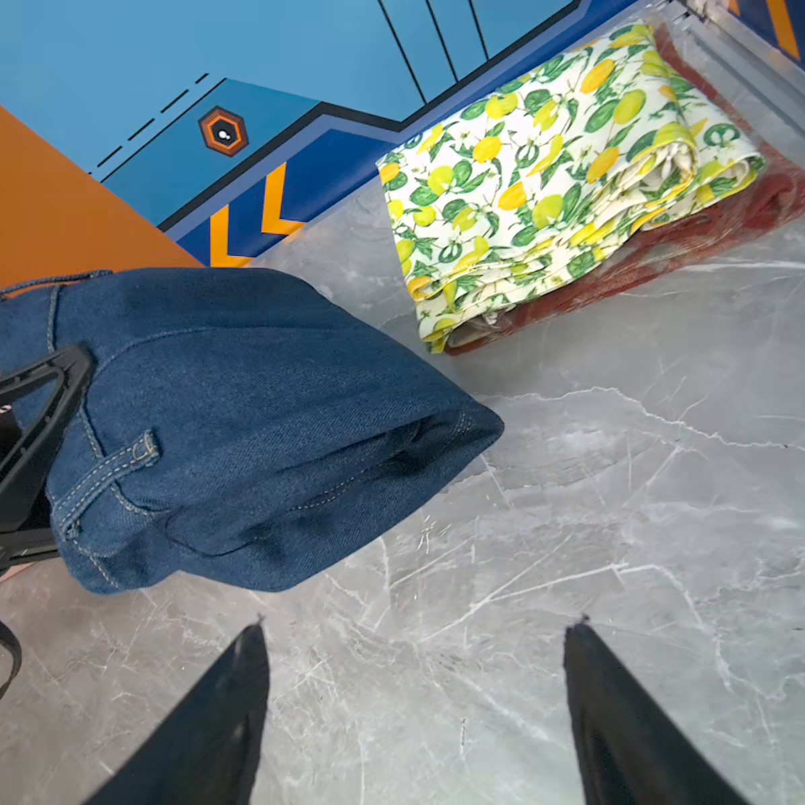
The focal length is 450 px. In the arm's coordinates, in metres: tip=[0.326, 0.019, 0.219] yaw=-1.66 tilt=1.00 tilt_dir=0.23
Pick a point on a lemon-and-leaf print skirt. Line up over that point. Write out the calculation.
Lemon-and-leaf print skirt: at (552, 176)
Where the gripper would land: (569, 631)
Error right in the picture ≈ 0.040 m (measured parallel to the ground, though from here the point appears left of the landing spot)
Error up in the picture ≈ 0.262 m
Picture right, in the arm's axes = (cos(yaw), sin(yaw)) = (cos(-1.66), sin(-1.66)) = (-0.089, -0.996)
Picture up, in the arm's axes = (-sin(yaw), cos(yaw)) = (0.996, -0.089)
Move = error right × picture right + error up × picture up = 0.040 × (-0.089, -0.996) + 0.262 × (0.996, -0.089) = (0.257, -0.063) m
Goal = tip + move = (0.326, 0.019) + (0.257, -0.063) = (0.583, -0.044) m
Distance to move = √(0.257² + (-0.063)²) = 0.265 m
Lined up before moving (within 0.02 m)? 0.265 ≥ 0.02, so no
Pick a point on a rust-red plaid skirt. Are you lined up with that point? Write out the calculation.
Rust-red plaid skirt: at (763, 202)
Where the gripper would land: (569, 631)
Error right in the picture ≈ 0.152 m
Error up in the picture ≈ 0.215 m
Picture right, in the arm's axes = (cos(yaw), sin(yaw)) = (cos(-1.66), sin(-1.66)) = (-0.089, -0.996)
Picture up, in the arm's axes = (-sin(yaw), cos(yaw)) = (0.996, -0.089)
Move = error right × picture right + error up × picture up = 0.152 × (-0.089, -0.996) + 0.215 × (0.996, -0.089) = (0.201, -0.171) m
Goal = tip + move = (0.326, 0.019) + (0.201, -0.171) = (0.527, -0.152) m
Distance to move = √(0.201² + (-0.171)²) = 0.264 m
Lined up (within 0.02 m)? 0.264 ≥ 0.02, so no
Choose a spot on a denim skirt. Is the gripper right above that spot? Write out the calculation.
Denim skirt: at (240, 431)
Where the gripper would land: (569, 631)
Error right in the picture ≈ -0.100 m
Error up in the picture ≈ 0.076 m
Picture right, in the arm's axes = (cos(yaw), sin(yaw)) = (cos(-1.66), sin(-1.66)) = (-0.089, -0.996)
Picture up, in the arm's axes = (-sin(yaw), cos(yaw)) = (0.996, -0.089)
Move = error right × picture right + error up × picture up = -0.100 × (-0.089, -0.996) + 0.076 × (0.996, -0.089) = (0.085, 0.093) m
Goal = tip + move = (0.326, 0.019) + (0.085, 0.093) = (0.411, 0.112) m
Distance to move = √(0.085² + 0.093²) = 0.126 m
Lined up (within 0.02 m)? 0.126 ≥ 0.02, so no
